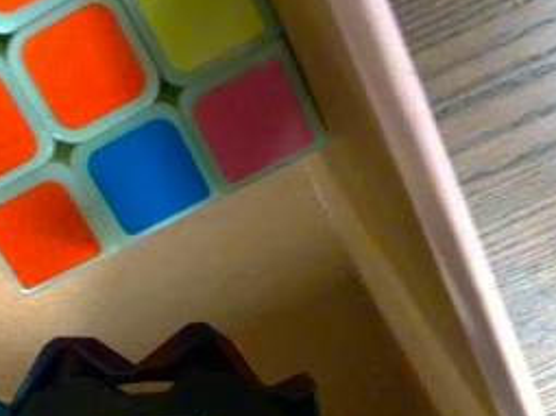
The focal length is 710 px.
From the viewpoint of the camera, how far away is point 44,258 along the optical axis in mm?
107

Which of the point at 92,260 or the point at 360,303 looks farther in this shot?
the point at 360,303

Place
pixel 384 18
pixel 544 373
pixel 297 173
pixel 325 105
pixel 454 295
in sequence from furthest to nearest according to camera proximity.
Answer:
pixel 544 373
pixel 297 173
pixel 325 105
pixel 454 295
pixel 384 18

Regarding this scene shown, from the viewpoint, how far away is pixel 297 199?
172 mm

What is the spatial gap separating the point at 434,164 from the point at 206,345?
4.2 cm

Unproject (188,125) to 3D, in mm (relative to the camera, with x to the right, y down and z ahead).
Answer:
(-14, -12, 105)

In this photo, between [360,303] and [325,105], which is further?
[360,303]

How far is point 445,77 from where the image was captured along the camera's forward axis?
0.173 metres

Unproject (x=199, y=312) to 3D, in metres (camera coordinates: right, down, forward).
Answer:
(-0.020, 0.027, 0.179)

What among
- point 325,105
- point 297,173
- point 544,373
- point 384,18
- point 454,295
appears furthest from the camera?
point 544,373

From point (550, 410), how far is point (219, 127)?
0.155m

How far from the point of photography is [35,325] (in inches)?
6.77

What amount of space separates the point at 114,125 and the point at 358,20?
5.0cm

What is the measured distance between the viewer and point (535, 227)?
7.52 inches

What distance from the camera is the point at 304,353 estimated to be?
188 millimetres

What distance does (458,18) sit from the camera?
6.64 inches

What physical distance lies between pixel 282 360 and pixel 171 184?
93 millimetres

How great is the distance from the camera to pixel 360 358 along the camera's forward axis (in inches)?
7.52

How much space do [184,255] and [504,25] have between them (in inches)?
3.55

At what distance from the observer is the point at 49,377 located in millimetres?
86

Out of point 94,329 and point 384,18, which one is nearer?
point 384,18

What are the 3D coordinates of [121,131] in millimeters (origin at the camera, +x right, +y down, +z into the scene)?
(-23, -11, 103)
